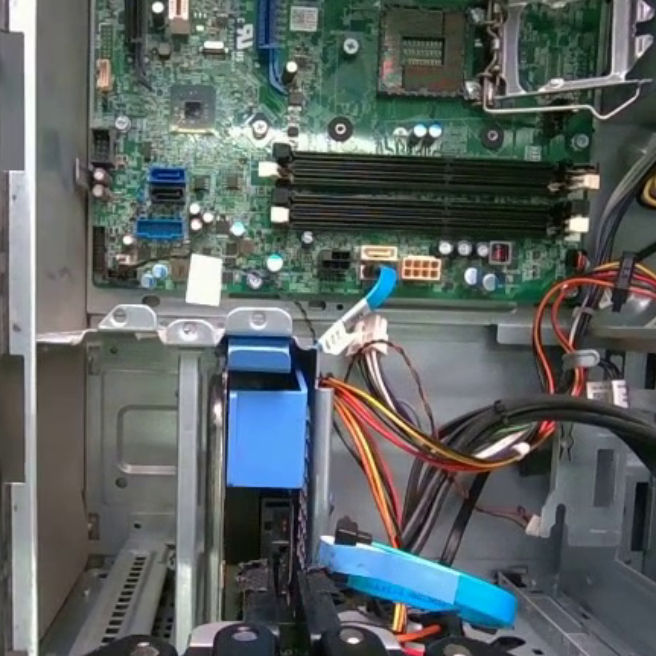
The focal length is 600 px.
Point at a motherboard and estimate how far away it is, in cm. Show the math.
Position in the image: (305, 143)
Opposite edges: (90, 147), (588, 151)
Apparent size = √((588 - 90)² + (151 - 147)²) = 498 px
True size ≈ 24.5 cm
Depth = focal length × true size / apparent size = 600 × 24.5 / 498 = 29.5 cm
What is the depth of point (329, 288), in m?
0.302
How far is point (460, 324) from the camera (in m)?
0.314
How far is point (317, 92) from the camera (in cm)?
29.4
